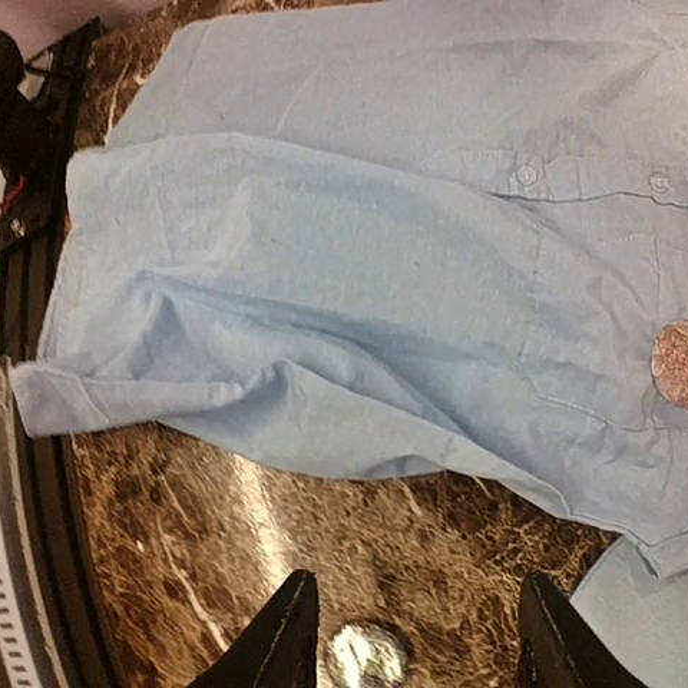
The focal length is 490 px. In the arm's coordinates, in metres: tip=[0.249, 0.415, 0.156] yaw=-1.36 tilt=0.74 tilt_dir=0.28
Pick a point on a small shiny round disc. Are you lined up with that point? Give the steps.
Small shiny round disc: at (370, 652)
Where the gripper would land, going straight down: (440, 535)
Gap right in the image ~ -0.035 m
Gap up in the image ~ -0.064 m
Image right, in the arm's axes = (cos(yaw), sin(yaw)) = (cos(-1.36), sin(-1.36)) = (0.209, -0.978)
Image up, in the arm's axes = (-sin(yaw), cos(yaw)) = (0.978, 0.209)
Move = gap right * image right + gap up * image up = -0.035 * (0.209, -0.978) + (-0.064) * (0.978, 0.209) = (-0.070, 0.021) m
New position = tip + move = (0.249, 0.415) + (-0.070, 0.021) = (0.179, 0.436) m
Distance to move = sqrt((-0.070)**2 + 0.021**2) = 0.073 m
Lined up (within 0.02 m)? 0.073 >= 0.02, so no
